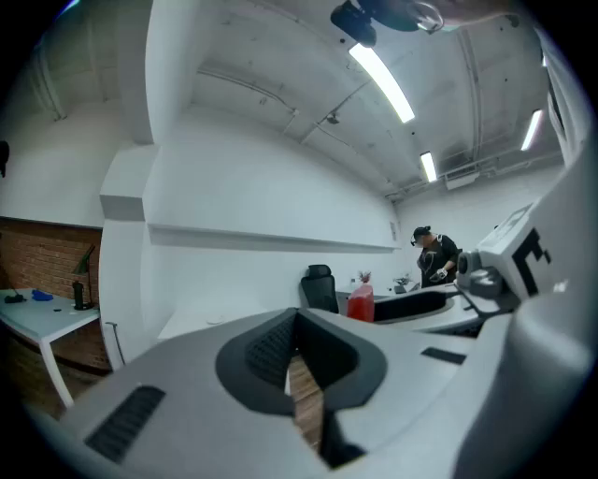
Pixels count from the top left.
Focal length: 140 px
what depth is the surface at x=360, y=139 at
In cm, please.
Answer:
223.7 centimeters
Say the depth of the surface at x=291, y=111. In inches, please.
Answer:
58.1 inches
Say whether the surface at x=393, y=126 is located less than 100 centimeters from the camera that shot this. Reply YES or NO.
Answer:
NO
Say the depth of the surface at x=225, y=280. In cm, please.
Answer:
119.8 centimeters
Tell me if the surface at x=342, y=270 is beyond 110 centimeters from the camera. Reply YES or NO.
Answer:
YES
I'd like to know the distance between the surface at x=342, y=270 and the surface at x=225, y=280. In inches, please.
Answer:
66.8 inches
